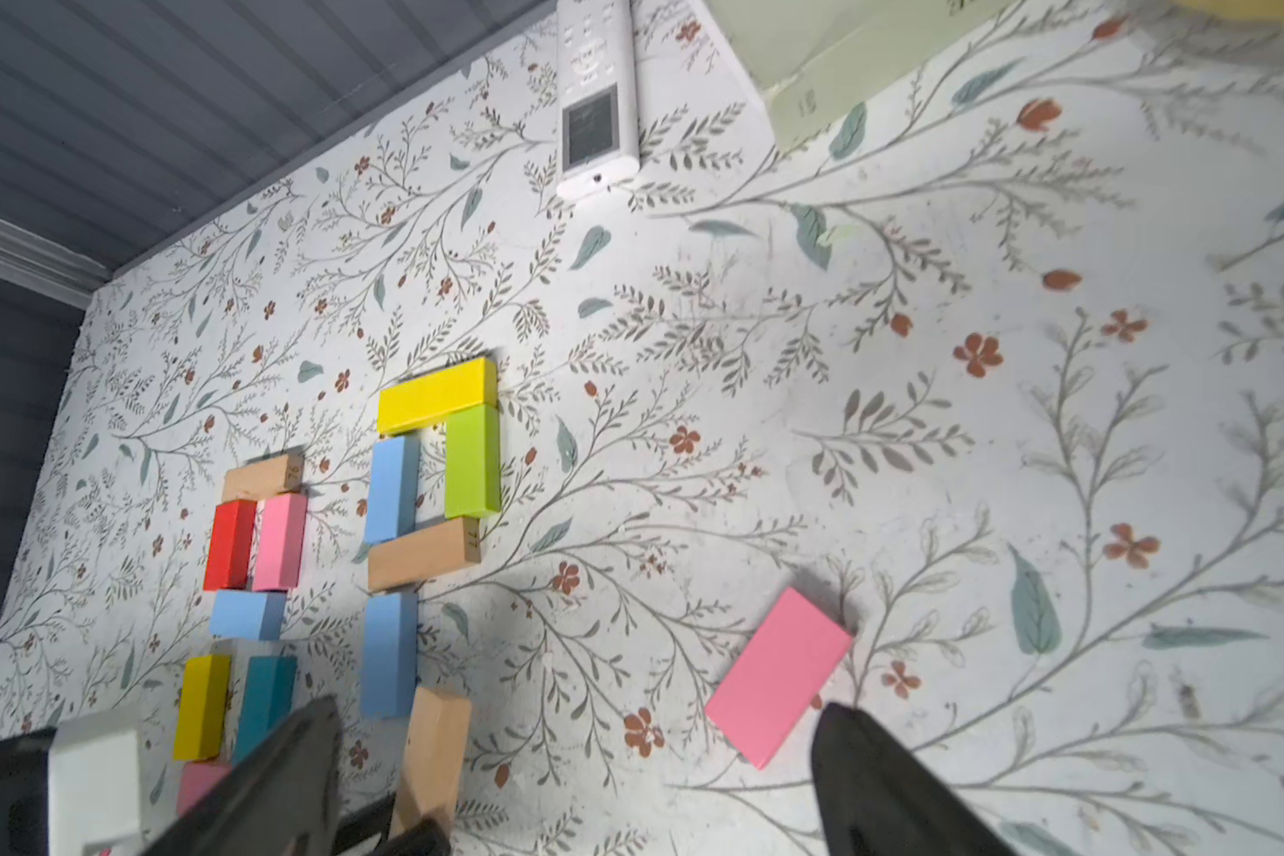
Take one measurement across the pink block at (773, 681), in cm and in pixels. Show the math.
True size ≈ 6.1 cm
Opposite edges: (730, 742), (822, 612)
Size in pixels = √((822 - 730)² + (742 - 612)²) = 159 px
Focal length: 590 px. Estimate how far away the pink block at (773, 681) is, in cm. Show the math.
Distance = focal length · true size / size in pixels = 590 · 6.1 / 159 = 22.6 cm
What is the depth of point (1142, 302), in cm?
22.0
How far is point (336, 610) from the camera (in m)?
0.38
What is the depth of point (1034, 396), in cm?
22.8
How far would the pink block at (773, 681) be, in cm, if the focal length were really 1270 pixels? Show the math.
Distance = focal length · true size / size in pixels = 1270 · 6.1 / 159 = 48.7 cm
